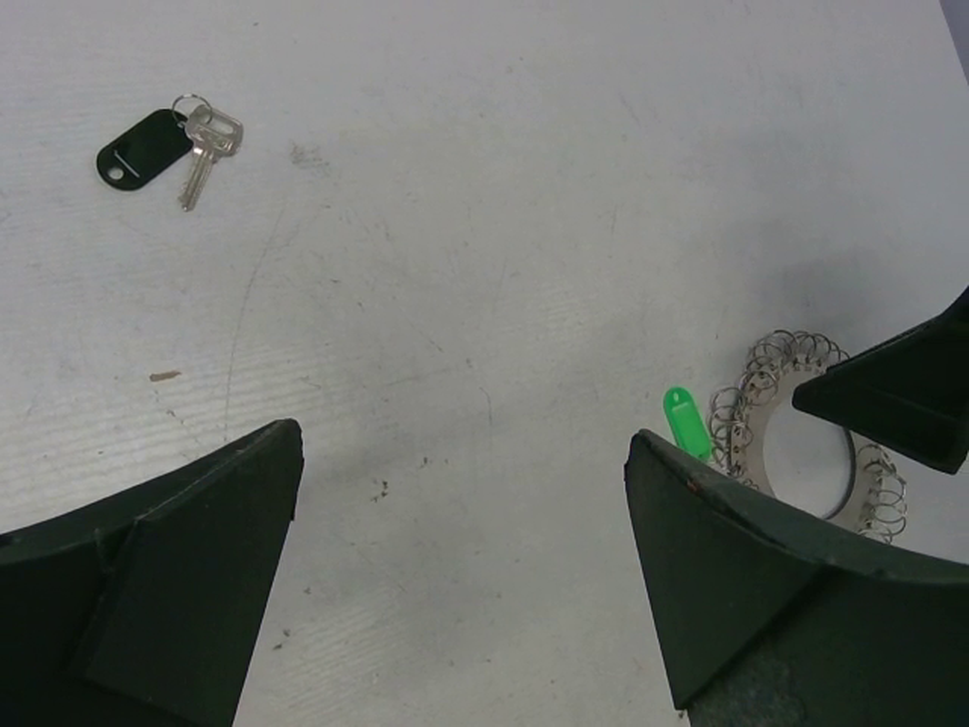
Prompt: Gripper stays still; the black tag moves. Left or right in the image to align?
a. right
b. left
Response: a.

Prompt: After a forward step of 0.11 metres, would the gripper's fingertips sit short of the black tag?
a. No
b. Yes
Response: b.

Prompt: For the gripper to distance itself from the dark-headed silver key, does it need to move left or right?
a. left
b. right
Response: b.

